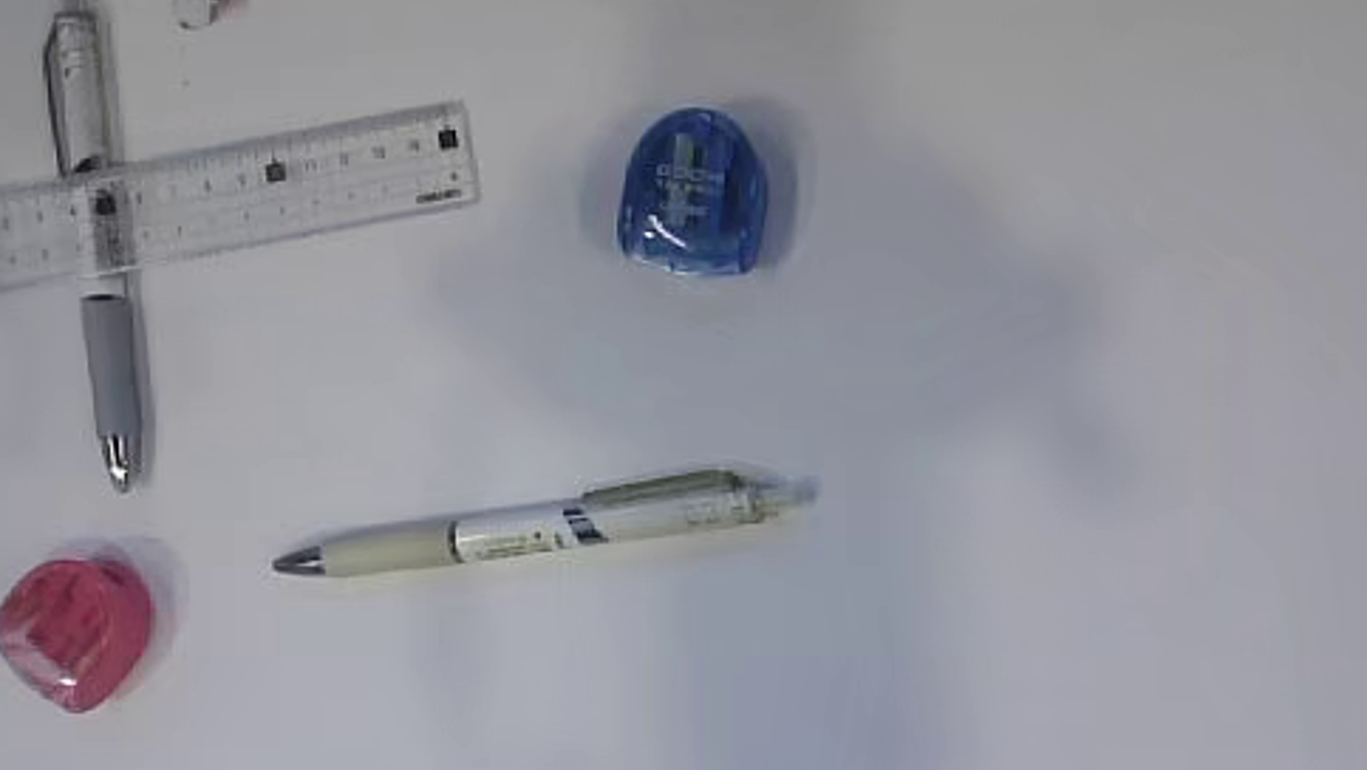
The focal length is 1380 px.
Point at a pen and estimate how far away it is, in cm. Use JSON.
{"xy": [697, 499], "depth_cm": 36.3}
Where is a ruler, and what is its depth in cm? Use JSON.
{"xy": [295, 185], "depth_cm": 39.5}
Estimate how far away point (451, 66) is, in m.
0.39
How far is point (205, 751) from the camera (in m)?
0.40
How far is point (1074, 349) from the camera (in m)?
0.35
